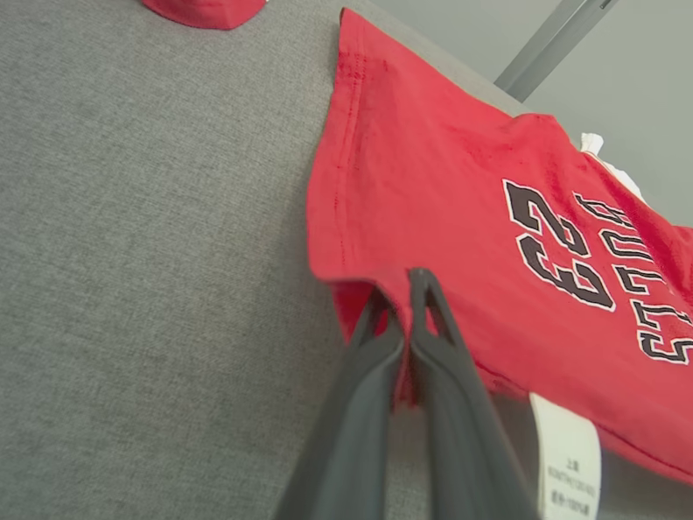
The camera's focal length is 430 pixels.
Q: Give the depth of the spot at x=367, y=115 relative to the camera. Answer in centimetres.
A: 25.7cm
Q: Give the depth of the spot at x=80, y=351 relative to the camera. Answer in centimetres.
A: 14.2cm
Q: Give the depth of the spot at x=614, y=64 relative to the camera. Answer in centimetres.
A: 70.0cm
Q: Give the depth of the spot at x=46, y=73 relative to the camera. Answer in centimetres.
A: 18.2cm
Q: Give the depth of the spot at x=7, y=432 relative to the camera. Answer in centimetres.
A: 12.6cm
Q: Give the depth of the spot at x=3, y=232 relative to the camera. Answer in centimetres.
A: 14.6cm
